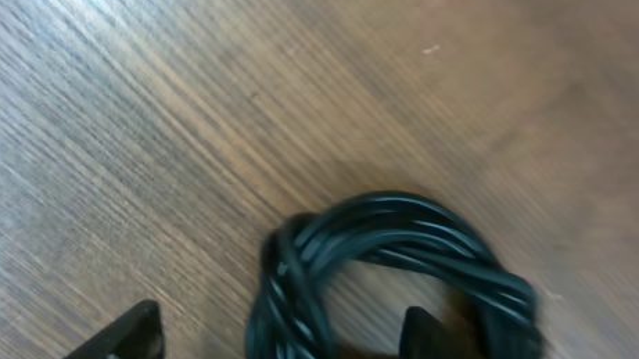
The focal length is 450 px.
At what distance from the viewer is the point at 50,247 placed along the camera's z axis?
124 millimetres

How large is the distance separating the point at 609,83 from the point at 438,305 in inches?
3.57

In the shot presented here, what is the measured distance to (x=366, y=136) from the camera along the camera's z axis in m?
0.138

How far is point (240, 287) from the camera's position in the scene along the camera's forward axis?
0.442 feet

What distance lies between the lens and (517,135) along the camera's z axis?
14.7cm

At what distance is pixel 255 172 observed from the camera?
0.435 feet

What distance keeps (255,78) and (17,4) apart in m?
0.069

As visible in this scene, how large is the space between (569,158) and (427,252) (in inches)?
2.32

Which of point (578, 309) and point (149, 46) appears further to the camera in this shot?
point (578, 309)

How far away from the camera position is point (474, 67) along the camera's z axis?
0.142m

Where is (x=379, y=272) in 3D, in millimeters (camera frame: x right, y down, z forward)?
(18, 29, 141)

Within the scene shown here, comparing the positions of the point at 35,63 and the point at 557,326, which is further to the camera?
the point at 557,326

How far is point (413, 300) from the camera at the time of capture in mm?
144

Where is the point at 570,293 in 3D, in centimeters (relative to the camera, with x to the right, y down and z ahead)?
(8.3, 3.8, 15.5)

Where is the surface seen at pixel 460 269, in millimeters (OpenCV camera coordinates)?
(41, 26, 135)

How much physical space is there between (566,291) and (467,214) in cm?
4.4

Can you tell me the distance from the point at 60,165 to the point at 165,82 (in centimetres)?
3.8

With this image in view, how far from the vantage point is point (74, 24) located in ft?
0.393

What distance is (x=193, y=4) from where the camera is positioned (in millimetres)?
125

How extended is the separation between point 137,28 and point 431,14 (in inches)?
3.43

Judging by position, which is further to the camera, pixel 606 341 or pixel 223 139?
pixel 606 341
